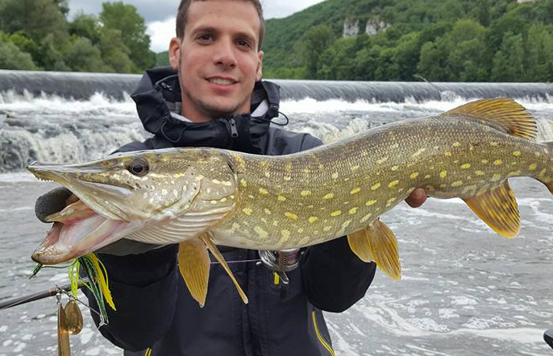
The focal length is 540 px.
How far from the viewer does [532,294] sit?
520 centimetres

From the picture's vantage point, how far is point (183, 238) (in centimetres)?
170

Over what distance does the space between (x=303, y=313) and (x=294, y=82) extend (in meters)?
23.5

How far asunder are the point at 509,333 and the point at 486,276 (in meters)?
1.40

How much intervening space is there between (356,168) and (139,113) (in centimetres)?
102

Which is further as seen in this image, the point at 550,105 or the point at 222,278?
the point at 550,105

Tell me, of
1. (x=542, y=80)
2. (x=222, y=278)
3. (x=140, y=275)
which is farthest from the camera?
(x=542, y=80)

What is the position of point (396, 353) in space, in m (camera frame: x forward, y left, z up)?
(4.08, -0.90, -1.32)

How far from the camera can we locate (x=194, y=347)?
78.2 inches

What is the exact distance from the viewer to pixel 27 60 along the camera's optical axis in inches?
1289

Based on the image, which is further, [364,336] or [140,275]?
[364,336]

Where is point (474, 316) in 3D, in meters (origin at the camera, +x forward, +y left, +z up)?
(4.68, -1.69, -1.19)

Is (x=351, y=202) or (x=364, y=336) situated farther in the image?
(x=364, y=336)

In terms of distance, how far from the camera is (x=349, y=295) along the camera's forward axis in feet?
6.79

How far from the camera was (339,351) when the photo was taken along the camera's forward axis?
413 cm

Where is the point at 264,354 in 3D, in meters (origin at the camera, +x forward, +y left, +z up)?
(1.99, 0.05, -0.66)

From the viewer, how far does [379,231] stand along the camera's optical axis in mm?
2092

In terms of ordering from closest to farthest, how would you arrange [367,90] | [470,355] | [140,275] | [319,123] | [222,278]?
[140,275], [222,278], [470,355], [319,123], [367,90]

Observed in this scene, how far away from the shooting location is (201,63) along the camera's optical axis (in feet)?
7.95

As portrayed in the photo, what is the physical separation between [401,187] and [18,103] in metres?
17.7

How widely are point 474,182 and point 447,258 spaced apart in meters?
4.31

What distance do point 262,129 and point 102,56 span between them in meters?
50.1

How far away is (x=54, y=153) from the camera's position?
12.3m
